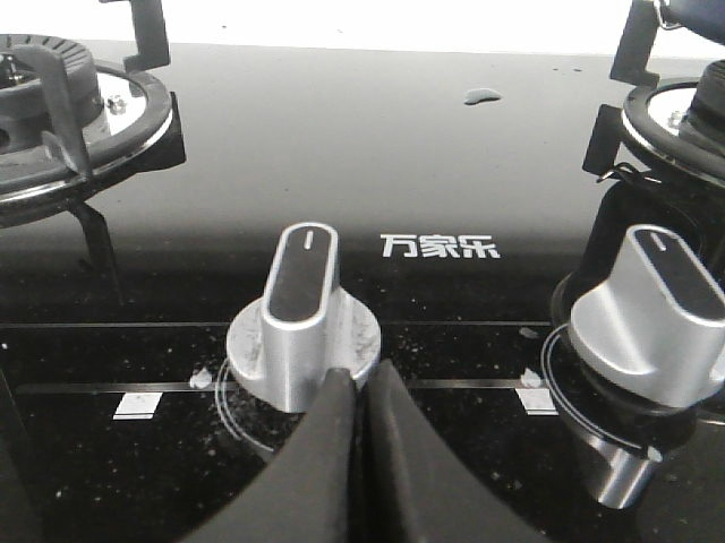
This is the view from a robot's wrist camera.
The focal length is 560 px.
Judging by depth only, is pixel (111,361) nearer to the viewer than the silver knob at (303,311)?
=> No
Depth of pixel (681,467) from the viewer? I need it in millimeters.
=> 151
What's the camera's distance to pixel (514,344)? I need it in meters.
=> 0.186
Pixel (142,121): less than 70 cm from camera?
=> Yes
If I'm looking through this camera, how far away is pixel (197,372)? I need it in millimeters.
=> 171
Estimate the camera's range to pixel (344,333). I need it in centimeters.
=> 15.3
